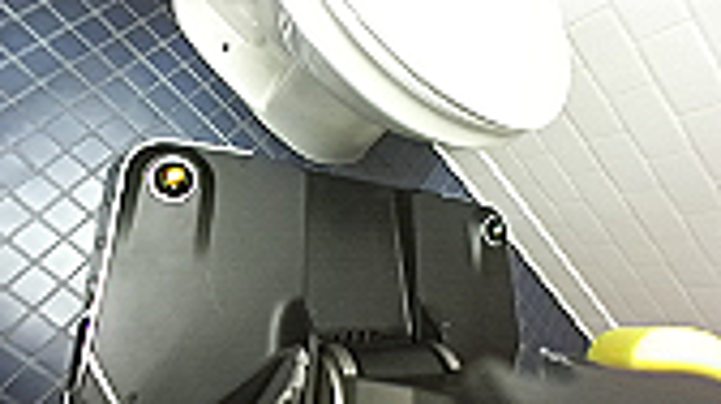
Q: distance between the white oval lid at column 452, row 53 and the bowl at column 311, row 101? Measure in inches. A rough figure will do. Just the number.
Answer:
16
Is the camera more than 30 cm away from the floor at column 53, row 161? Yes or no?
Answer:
yes
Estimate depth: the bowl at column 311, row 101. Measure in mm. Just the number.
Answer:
794
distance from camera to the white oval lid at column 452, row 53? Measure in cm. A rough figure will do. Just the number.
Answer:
44
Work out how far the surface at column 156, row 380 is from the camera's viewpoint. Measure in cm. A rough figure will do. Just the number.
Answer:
40
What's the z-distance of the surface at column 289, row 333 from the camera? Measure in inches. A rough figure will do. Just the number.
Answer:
18
